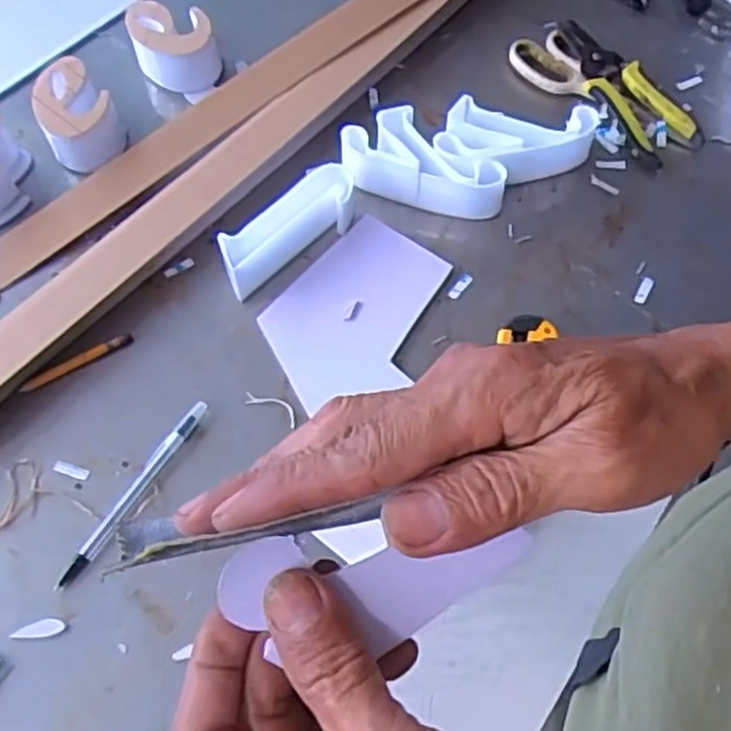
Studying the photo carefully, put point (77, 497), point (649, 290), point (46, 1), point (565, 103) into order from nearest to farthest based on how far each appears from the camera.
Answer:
point (77, 497)
point (649, 290)
point (565, 103)
point (46, 1)

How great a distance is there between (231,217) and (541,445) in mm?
473

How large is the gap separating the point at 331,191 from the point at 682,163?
31.3 centimetres

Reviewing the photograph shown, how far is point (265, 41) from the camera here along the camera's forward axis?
72.8 cm

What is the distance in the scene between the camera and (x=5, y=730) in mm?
448

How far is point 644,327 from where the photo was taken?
1.920 feet

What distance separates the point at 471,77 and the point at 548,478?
0.59 metres

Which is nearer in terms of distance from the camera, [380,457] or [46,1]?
[380,457]

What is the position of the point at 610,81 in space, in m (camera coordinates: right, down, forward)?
(0.221, -0.256, 0.681)

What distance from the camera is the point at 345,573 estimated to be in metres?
0.24

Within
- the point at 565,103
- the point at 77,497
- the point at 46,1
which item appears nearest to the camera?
the point at 77,497

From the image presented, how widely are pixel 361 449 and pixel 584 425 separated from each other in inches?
2.48

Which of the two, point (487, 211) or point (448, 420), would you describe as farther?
point (487, 211)

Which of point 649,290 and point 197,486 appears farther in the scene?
point 649,290

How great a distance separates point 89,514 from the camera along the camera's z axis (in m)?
0.51

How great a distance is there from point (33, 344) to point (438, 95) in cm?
41.8

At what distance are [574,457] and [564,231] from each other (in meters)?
0.45

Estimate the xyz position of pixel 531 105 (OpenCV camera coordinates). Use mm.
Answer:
(158, -246, 715)

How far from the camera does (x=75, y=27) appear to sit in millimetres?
796

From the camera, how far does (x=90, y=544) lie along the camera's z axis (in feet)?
1.63

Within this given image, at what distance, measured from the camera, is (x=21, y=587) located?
486 mm

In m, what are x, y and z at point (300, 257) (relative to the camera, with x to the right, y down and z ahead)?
(-0.053, -0.088, 0.616)

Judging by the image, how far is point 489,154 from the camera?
0.61 meters
